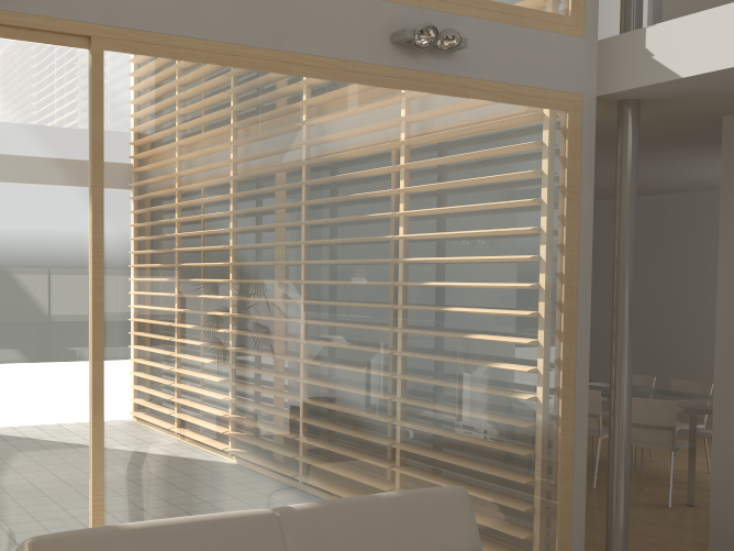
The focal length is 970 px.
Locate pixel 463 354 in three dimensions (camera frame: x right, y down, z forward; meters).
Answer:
(0.49, 0.40, 4.95)

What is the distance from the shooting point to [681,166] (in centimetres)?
859

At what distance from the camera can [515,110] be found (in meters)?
5.12

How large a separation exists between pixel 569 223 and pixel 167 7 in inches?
95.4

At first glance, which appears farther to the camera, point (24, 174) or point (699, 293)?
point (699, 293)

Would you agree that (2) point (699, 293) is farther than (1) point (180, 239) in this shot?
Yes

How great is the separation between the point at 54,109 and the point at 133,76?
36cm

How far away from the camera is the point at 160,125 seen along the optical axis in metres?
4.10

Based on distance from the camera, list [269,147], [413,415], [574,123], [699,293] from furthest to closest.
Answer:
[699,293] > [574,123] > [413,415] > [269,147]

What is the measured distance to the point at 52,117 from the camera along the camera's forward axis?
389 cm

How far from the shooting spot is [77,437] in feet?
12.9

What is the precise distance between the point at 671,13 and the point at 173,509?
4.47 m

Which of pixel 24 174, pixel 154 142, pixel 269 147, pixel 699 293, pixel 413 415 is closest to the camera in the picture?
pixel 24 174

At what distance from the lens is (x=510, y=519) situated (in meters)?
5.12

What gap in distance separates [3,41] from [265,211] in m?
1.27

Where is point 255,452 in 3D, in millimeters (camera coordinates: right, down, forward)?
(-502, 796, 4333)

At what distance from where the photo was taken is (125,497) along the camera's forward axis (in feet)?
13.2

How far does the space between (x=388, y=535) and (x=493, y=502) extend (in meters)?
1.51

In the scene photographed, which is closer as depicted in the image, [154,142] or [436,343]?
[154,142]

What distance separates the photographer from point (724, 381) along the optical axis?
19.6ft

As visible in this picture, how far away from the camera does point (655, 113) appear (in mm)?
5954

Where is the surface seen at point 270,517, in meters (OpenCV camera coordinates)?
(-0.35, 0.88, 3.48)

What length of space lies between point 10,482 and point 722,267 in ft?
14.1
